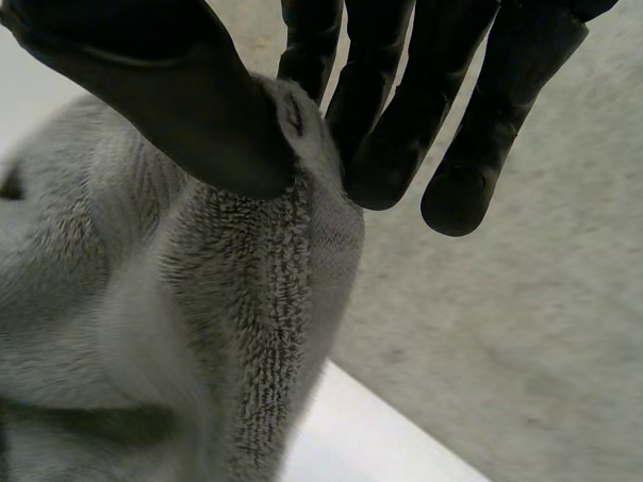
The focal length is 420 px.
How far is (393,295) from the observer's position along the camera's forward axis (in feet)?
2.118

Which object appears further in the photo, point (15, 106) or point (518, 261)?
point (15, 106)

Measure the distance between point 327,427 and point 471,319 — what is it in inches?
9.80

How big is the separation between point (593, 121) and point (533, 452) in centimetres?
44.7

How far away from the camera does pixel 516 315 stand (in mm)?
574

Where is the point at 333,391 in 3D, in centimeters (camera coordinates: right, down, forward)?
(1.8, 22.0, 61.6)

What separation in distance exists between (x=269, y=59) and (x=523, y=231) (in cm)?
49.6

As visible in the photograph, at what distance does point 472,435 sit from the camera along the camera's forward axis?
1.988 ft

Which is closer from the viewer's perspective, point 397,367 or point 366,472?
point 366,472

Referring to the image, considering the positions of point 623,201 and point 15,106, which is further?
point 15,106

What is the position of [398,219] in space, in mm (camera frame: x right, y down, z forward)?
(117, -32, 637)

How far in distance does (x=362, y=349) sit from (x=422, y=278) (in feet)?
0.496

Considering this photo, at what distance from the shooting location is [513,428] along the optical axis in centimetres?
58.2

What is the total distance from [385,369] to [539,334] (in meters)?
0.226

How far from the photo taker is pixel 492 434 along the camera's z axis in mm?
594

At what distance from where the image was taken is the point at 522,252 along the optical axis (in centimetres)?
56.8

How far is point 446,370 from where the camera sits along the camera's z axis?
0.617 m

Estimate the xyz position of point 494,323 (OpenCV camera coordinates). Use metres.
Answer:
(0.242, 0.116, 0.587)

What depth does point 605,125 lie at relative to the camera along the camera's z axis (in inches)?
20.53

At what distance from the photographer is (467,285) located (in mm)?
599

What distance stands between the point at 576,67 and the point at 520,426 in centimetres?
48.4
